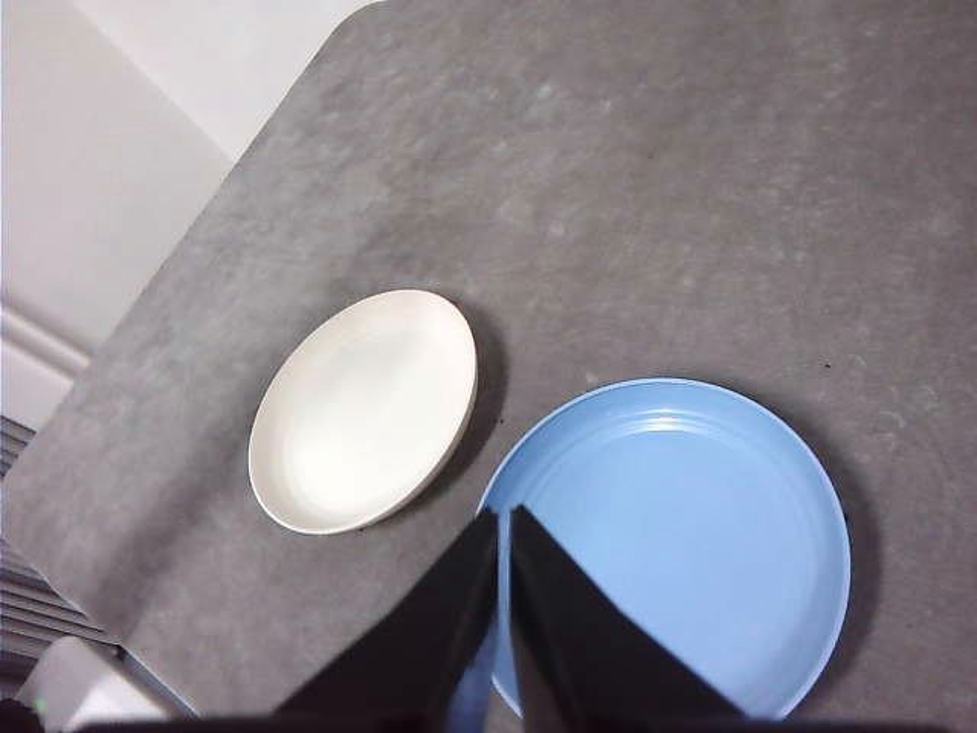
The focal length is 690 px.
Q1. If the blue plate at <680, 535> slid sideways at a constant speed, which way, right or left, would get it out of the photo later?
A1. left

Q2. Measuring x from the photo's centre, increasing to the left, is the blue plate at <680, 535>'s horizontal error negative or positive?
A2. negative

